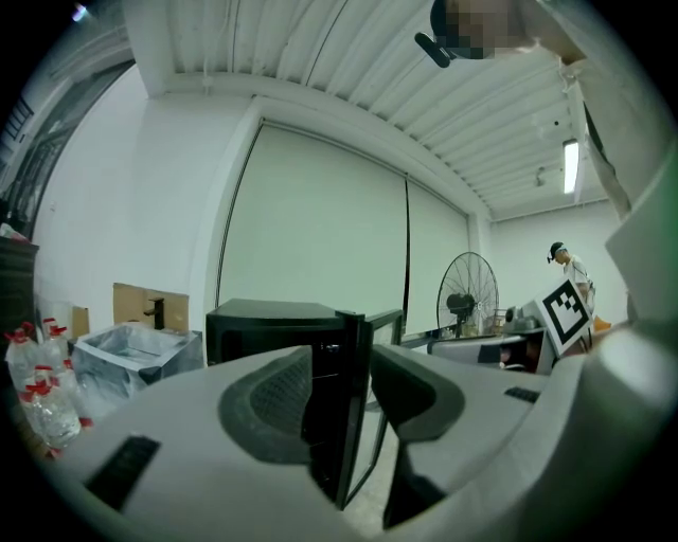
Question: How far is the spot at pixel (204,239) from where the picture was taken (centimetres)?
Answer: About 75.6 centimetres.

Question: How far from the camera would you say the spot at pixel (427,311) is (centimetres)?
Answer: 182.0 centimetres or so.

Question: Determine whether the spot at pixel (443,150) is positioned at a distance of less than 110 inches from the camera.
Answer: Yes.

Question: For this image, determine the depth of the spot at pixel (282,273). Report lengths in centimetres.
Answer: 113.5 centimetres from the camera.

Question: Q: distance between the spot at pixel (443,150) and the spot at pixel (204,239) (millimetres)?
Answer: Roughly 2756 millimetres.

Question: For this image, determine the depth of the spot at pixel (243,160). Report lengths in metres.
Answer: The camera is 1.001 metres from the spot at pixel (243,160).

